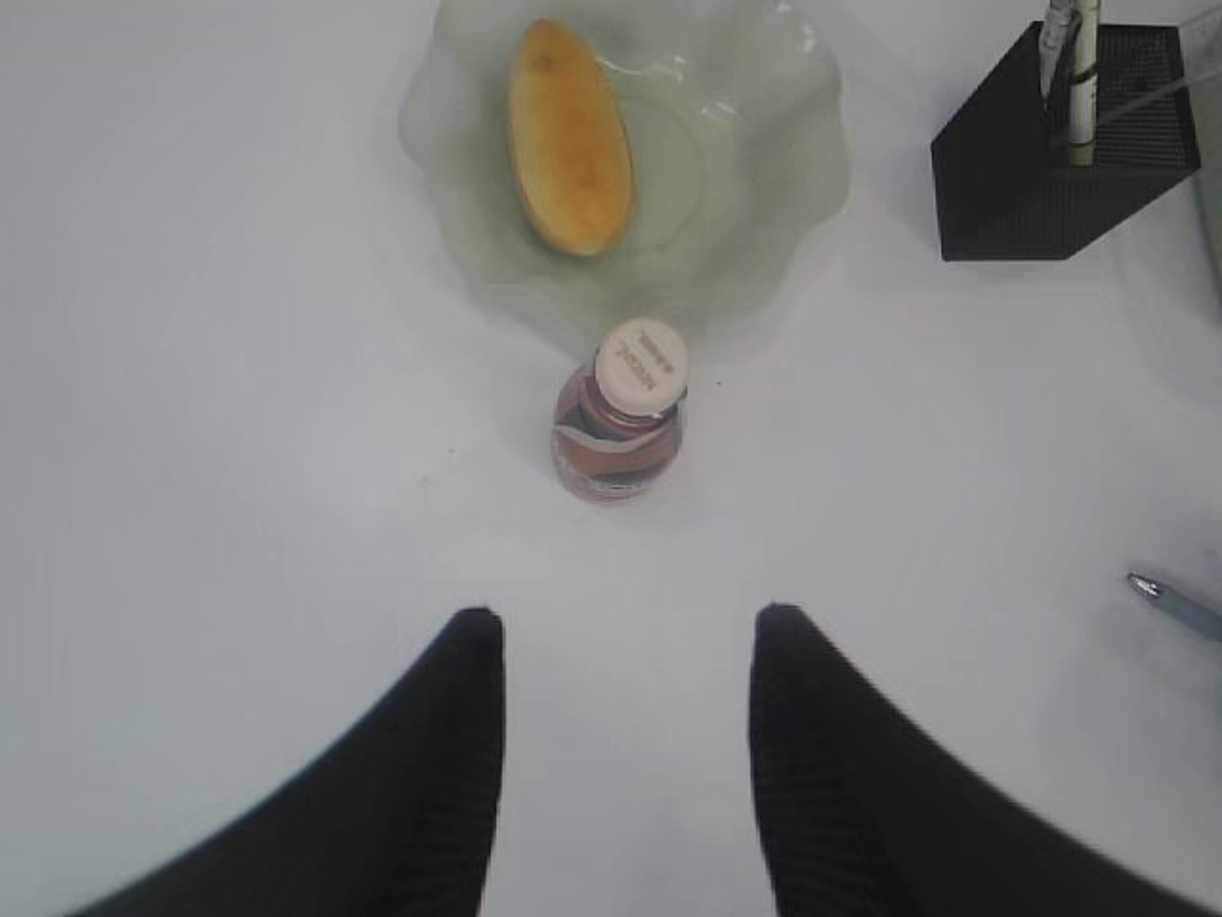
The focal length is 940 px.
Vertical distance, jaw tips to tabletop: 13.5 in
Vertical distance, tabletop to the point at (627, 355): 6.5 in
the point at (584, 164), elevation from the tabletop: 2.5 in
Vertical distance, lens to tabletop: 18.4 in
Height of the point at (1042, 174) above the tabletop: 3.7 in
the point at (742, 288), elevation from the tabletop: 1.7 in
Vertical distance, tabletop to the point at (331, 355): 0.0 in
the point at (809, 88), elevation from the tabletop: 1.7 in
